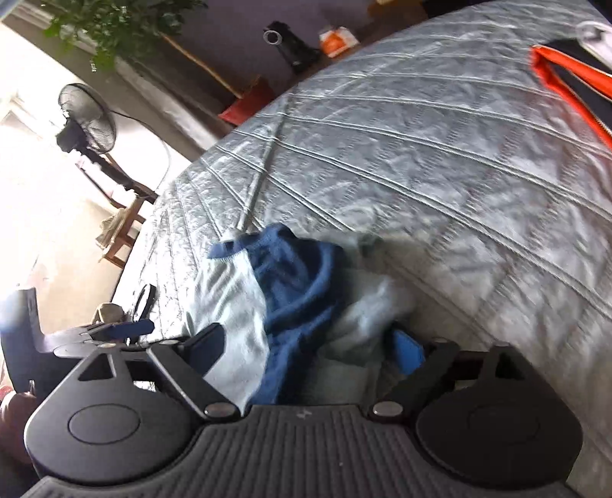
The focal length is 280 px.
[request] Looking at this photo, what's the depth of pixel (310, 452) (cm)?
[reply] 4
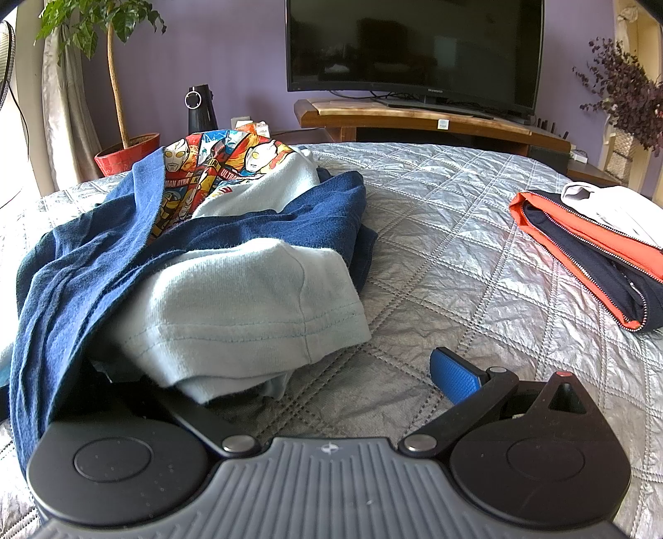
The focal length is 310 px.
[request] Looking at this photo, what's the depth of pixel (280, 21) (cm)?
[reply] 97
